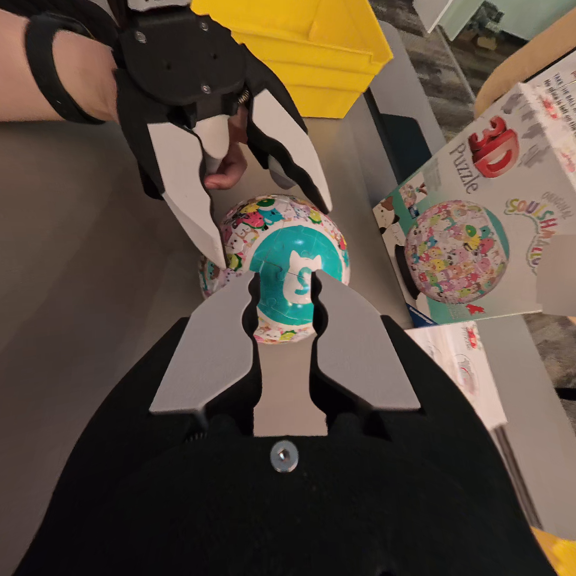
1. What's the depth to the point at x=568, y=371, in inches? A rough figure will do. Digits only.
63
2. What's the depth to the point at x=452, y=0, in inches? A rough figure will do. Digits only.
84
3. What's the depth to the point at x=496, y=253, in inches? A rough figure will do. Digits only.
9
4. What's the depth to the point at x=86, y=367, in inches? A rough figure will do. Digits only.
8
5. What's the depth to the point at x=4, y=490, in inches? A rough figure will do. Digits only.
7
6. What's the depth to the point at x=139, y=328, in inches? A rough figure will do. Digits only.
9
